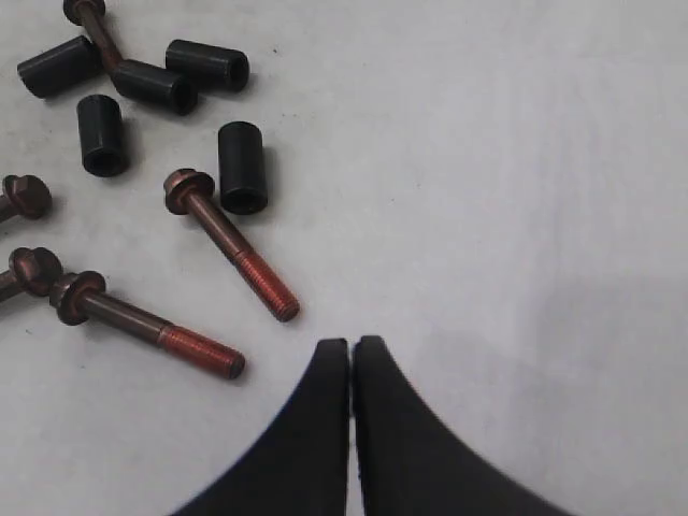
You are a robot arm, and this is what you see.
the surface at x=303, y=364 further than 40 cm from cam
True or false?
false
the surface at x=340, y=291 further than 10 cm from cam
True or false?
true
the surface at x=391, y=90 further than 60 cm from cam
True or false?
false
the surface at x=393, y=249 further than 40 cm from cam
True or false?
false
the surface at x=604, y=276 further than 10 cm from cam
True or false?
true
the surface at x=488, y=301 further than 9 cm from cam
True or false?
true
